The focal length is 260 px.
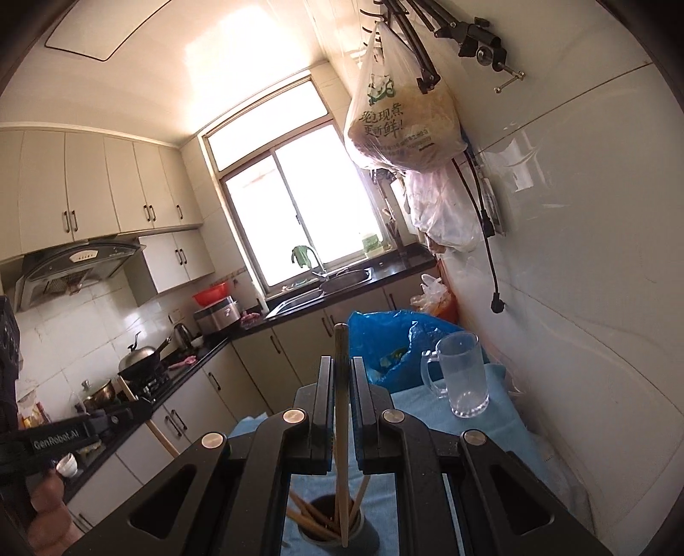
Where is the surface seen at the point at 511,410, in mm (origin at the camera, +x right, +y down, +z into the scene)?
(318, 207, 367)

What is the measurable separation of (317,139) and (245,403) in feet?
6.787

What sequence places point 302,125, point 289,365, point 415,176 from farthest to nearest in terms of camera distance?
point 302,125, point 289,365, point 415,176

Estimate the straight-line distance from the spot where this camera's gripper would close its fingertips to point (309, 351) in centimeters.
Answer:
155.0

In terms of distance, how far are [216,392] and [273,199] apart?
1.549 metres

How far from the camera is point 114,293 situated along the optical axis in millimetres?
1347

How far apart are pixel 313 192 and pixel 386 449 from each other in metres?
2.121

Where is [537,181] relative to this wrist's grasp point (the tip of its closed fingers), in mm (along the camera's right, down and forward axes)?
(287, -203, 140)

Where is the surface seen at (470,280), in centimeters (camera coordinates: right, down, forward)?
(46.7, -5.5, 84.1)

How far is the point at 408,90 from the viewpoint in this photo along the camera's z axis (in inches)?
14.04

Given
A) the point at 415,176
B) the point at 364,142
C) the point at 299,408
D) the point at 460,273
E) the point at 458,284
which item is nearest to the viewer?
the point at 299,408

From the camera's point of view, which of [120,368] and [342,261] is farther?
[342,261]

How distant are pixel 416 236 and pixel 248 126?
1.746m

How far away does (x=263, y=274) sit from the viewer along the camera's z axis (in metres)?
2.252

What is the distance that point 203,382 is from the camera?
132.5 centimetres

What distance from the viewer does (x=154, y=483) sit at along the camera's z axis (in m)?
0.042

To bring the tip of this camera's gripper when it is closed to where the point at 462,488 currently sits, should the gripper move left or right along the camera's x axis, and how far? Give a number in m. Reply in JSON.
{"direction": "right", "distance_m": 0.033}

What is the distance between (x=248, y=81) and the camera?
1.518 metres

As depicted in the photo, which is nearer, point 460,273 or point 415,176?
point 415,176

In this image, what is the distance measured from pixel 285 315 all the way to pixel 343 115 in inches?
63.08

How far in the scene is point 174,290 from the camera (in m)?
1.898

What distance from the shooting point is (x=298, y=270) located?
219.5cm

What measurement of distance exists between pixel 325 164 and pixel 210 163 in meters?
1.086

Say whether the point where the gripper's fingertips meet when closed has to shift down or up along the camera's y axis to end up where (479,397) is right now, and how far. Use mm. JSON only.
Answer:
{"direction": "down", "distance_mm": 149}

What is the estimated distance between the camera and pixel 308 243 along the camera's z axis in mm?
2096

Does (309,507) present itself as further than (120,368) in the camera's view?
No

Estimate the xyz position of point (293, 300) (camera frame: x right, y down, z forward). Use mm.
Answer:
(-323, 30, 1940)
